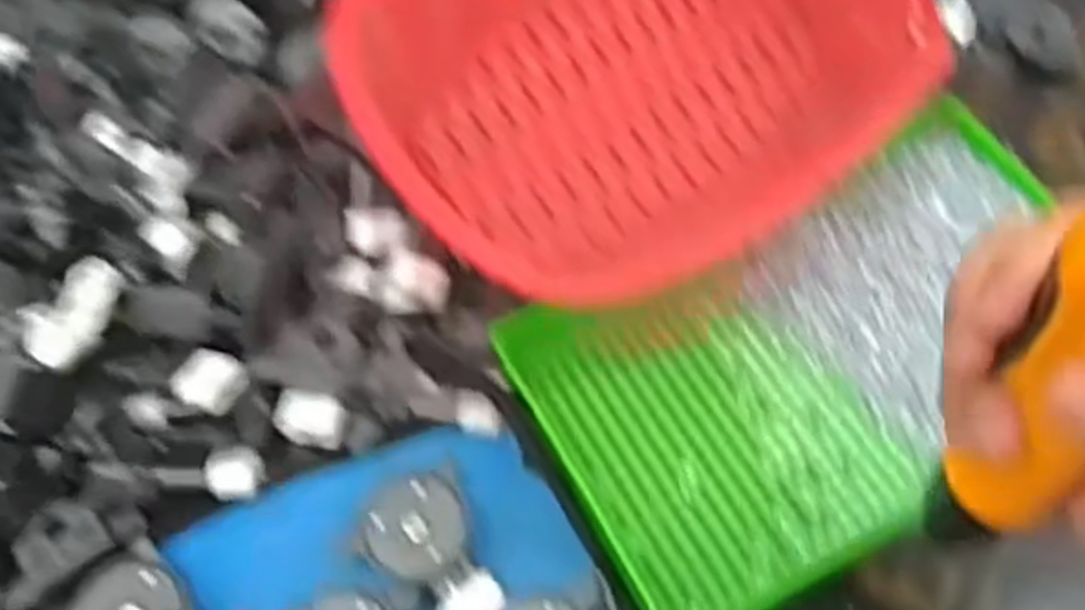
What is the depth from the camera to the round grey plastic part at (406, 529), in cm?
43.3
